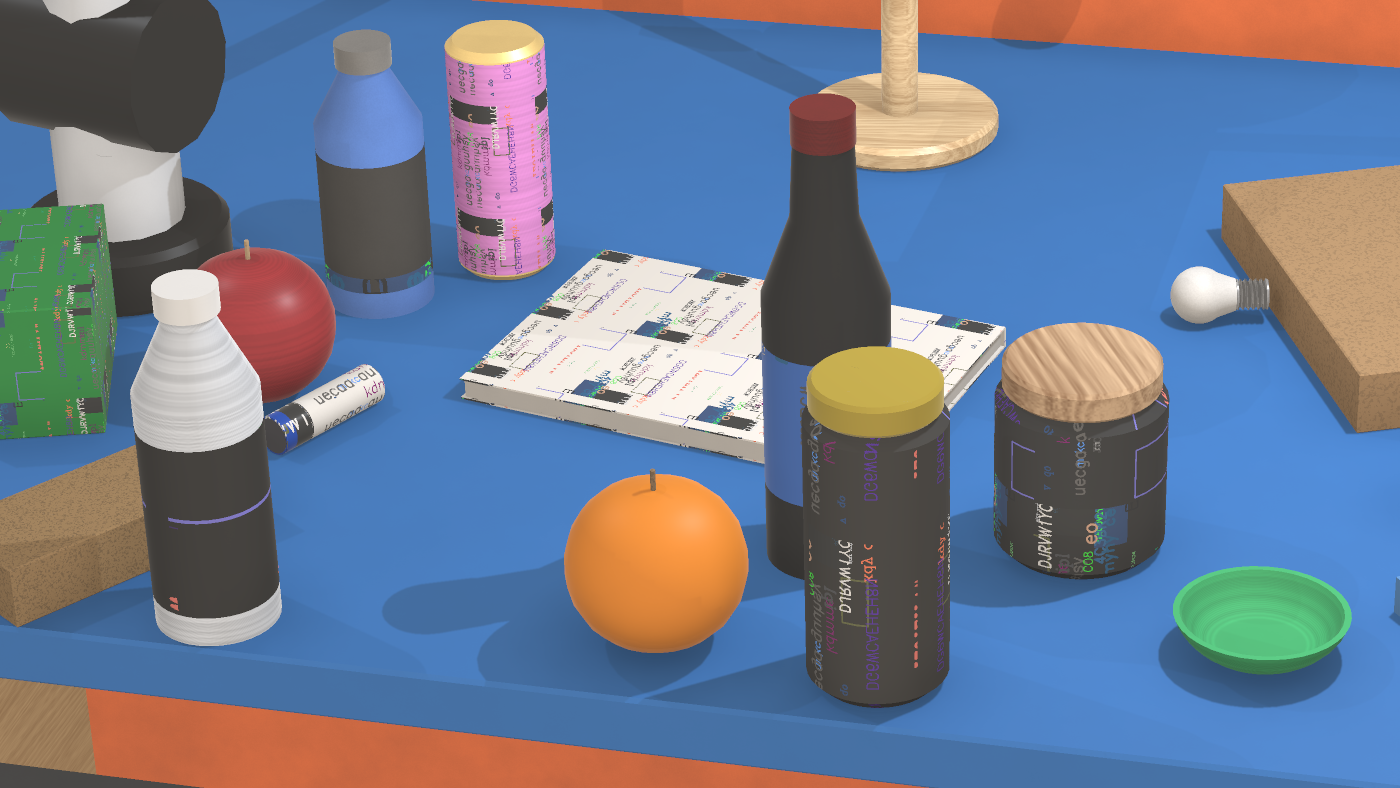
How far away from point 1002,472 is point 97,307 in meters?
0.48

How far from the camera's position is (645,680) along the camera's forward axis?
1.75 metres

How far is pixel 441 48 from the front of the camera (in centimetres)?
238.2

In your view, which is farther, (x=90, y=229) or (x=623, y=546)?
(x=90, y=229)

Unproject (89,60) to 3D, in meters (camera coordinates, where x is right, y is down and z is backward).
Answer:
(-0.318, -0.174, -2.016)

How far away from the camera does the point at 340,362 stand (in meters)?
2.02

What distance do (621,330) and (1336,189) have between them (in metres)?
0.40

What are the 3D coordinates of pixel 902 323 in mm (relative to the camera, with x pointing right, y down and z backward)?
(106, -37, -2019)

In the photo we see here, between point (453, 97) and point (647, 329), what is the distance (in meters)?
0.17

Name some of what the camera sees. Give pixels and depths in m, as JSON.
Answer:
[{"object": "bowl", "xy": [1261, 618], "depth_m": 1.771}, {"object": "bottle", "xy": [204, 472], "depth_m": 1.741}]

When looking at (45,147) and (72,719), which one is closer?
(45,147)

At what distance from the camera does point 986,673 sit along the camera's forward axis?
1745 millimetres

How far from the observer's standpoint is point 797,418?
1.78m

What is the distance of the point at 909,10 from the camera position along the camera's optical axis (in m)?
2.21

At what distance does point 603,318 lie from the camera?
203.4 cm

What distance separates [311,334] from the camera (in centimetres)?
195.5

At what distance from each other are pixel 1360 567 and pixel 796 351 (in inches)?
11.38

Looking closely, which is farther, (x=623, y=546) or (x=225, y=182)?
(x=225, y=182)
